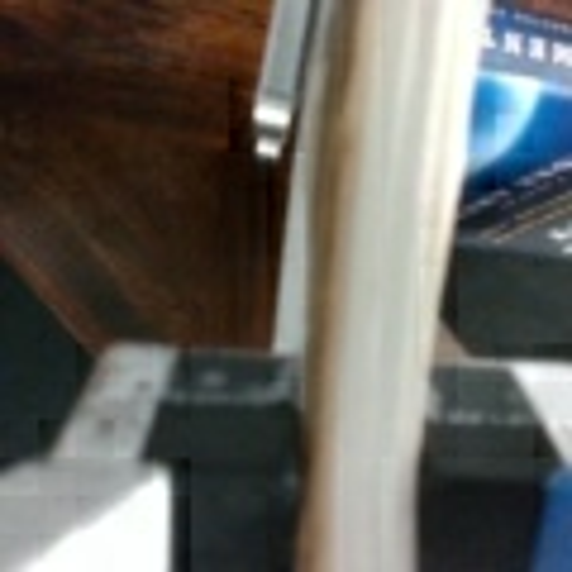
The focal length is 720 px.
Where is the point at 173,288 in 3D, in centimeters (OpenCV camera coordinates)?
(-6.5, -1.0, 34.9)

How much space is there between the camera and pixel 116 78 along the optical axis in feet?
1.005

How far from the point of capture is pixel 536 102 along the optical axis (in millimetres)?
251

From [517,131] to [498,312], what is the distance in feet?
0.977

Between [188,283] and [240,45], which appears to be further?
[188,283]

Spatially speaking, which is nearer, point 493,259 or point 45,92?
point 45,92

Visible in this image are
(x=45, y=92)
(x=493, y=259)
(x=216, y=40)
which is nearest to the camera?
(x=216, y=40)

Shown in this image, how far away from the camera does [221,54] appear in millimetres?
286

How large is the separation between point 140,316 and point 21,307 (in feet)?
0.894

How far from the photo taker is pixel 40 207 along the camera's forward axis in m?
0.336

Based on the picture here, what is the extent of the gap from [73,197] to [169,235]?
0.047 m

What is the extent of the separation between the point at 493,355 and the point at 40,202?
347 millimetres

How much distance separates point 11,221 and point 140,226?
0.185 ft

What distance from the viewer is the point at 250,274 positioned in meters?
0.326

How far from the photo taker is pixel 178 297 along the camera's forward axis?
0.349 meters

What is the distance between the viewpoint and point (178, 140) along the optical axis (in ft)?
1.183

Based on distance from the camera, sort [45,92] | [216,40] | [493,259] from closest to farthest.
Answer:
1. [216,40]
2. [45,92]
3. [493,259]

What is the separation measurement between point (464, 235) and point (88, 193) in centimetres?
19.9

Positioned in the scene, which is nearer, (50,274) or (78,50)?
(78,50)

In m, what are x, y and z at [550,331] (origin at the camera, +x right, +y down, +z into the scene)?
(0.188, 0.018, 0.565)

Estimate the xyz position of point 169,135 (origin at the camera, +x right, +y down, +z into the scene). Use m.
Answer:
(-0.069, -0.085, 0.357)

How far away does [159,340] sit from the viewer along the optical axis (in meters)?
0.344

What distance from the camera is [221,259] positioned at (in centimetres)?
35.9
